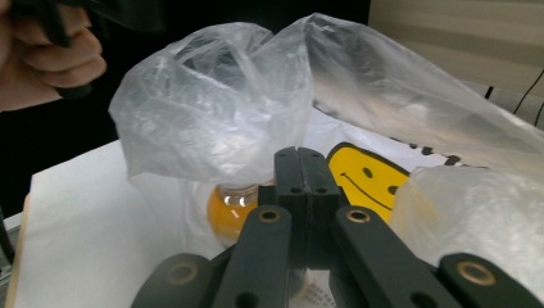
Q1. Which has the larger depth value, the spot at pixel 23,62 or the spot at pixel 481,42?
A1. spot at pixel 481,42

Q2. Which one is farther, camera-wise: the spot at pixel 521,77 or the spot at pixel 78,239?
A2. spot at pixel 521,77

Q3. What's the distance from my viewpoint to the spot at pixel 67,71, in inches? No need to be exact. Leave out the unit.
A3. 8

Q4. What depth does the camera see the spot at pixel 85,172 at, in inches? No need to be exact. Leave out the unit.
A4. 18

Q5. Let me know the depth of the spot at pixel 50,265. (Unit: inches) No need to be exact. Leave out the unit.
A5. 12

